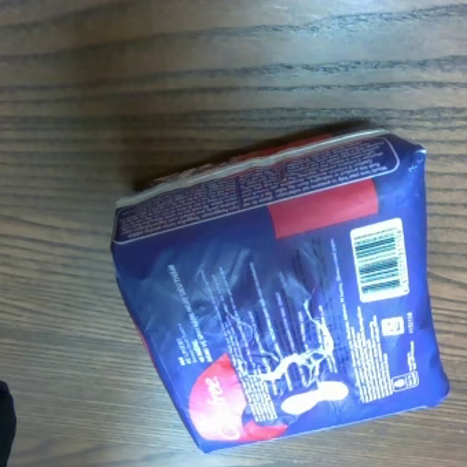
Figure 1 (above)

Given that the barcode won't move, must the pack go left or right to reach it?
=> right
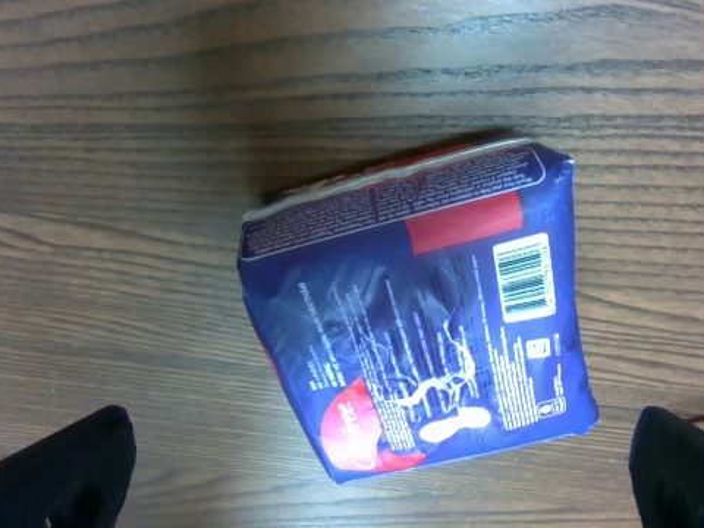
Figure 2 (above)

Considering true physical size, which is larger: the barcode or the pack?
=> pack
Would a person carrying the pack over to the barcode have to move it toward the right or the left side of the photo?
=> right
